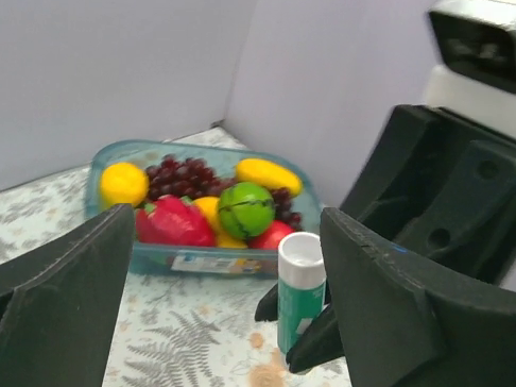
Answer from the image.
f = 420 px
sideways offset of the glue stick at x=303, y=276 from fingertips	1.2 in right.
